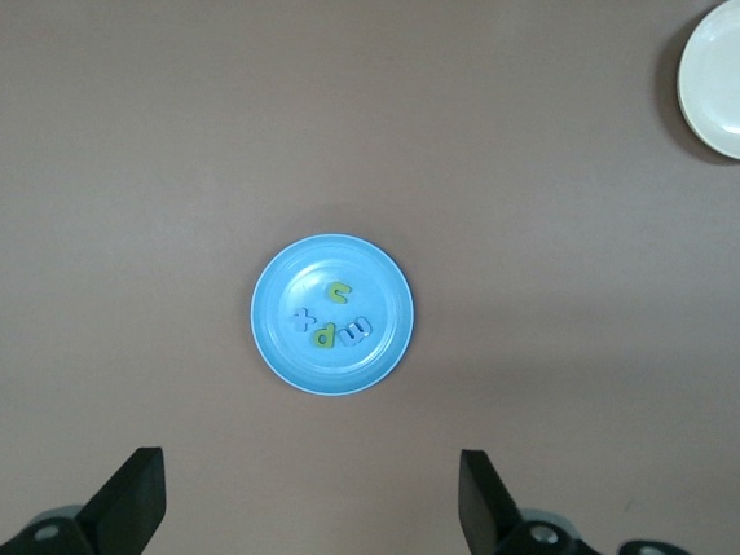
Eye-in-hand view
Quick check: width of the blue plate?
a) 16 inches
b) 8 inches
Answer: b
